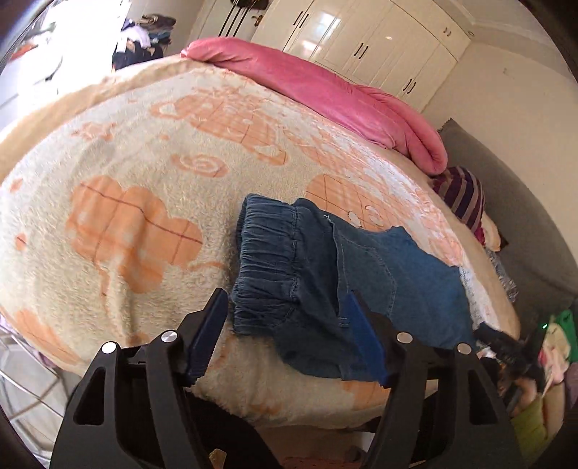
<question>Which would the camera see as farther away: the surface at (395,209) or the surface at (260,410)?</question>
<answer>surface at (395,209)</answer>
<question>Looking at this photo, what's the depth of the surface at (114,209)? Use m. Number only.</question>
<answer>0.150</answer>
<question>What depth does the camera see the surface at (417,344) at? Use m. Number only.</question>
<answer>0.065</answer>
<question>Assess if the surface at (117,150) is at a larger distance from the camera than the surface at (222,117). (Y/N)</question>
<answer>N.</answer>
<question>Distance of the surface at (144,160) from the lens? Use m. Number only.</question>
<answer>0.204</answer>
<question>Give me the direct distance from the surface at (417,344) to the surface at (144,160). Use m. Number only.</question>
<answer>0.284</answer>
